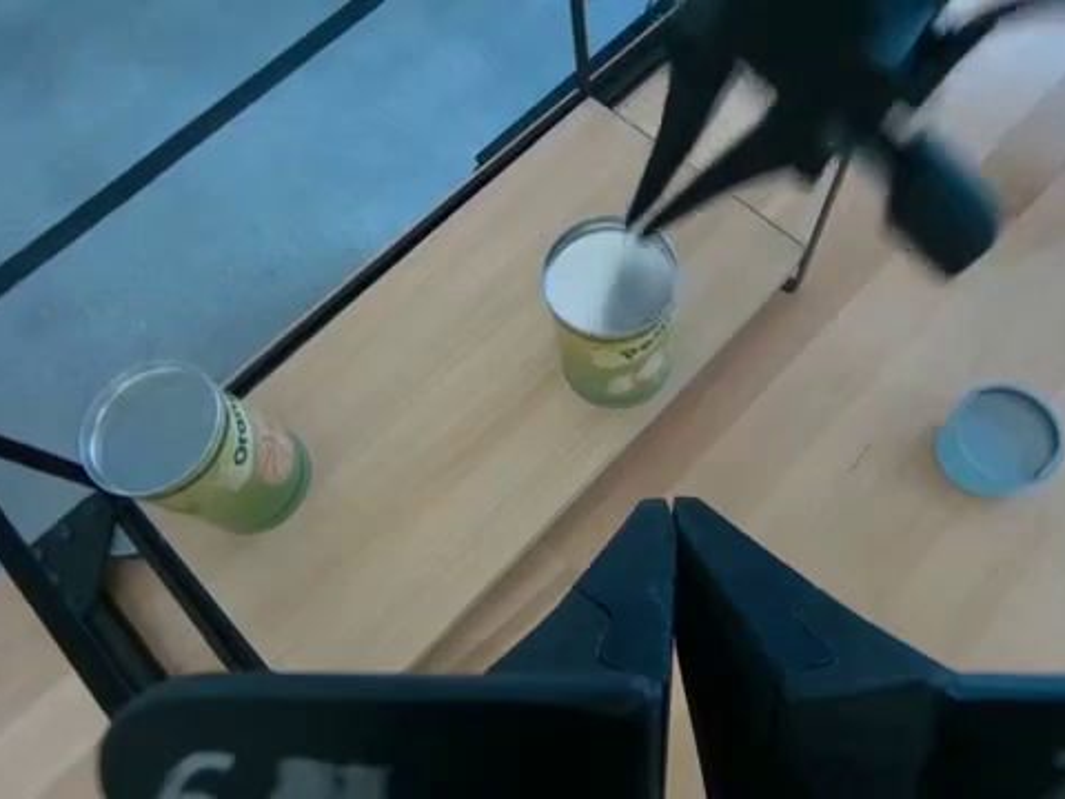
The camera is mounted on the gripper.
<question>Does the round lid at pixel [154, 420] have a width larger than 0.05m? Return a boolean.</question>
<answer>True</answer>
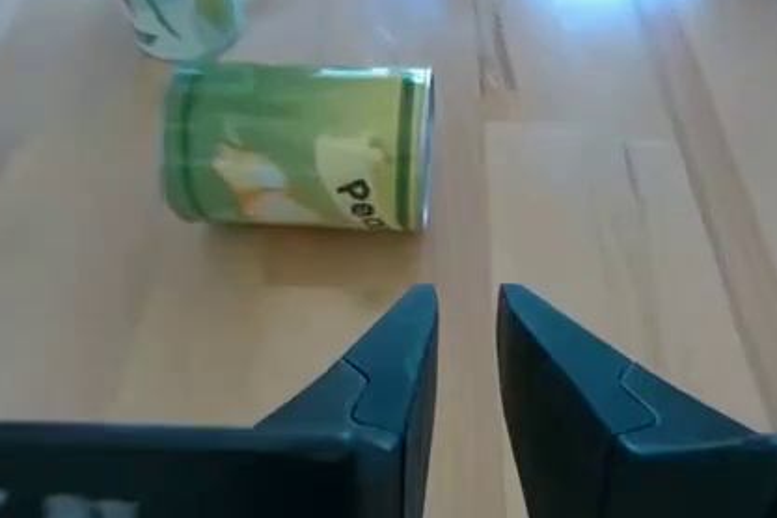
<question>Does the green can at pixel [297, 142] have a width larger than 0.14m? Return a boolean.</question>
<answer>False</answer>
